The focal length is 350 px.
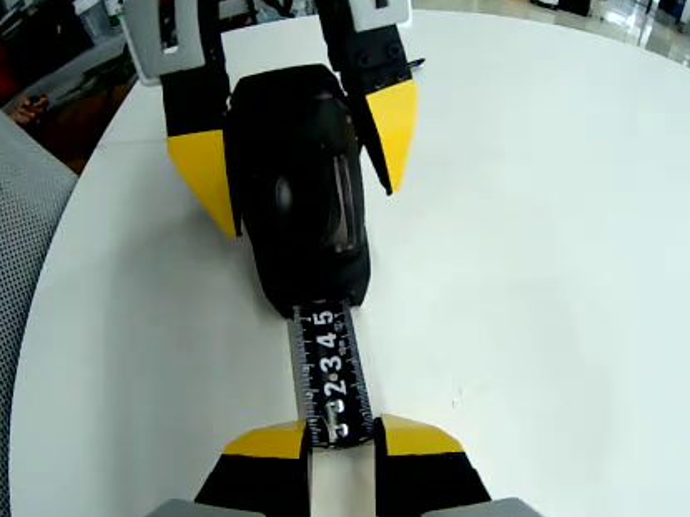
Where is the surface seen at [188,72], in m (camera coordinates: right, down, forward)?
(-0.053, -0.064, 0.100)

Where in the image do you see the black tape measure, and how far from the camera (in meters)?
(308, 203), 0.110 meters

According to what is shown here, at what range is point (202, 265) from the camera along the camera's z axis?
0.563ft

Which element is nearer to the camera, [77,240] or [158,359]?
[158,359]

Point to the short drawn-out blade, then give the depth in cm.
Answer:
[330, 376], 12.1 cm

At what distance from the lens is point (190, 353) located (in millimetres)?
144

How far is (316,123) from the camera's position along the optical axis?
0.349ft

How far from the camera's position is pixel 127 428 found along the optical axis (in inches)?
4.80

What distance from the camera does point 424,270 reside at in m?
0.166

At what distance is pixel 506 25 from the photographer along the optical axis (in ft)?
1.305

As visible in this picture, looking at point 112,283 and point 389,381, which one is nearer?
point 389,381

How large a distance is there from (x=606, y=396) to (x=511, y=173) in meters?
0.146

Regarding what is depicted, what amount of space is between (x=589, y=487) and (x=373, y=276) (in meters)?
0.145

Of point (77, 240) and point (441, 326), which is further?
point (77, 240)

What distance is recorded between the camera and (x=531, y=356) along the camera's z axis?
13.8 centimetres

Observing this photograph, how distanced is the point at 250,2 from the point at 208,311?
3.026ft

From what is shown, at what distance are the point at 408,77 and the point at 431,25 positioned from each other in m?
0.352

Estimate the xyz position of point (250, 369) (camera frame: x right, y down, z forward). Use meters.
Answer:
(-0.040, 0.047, 0.140)

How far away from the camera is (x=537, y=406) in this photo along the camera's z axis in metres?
0.125
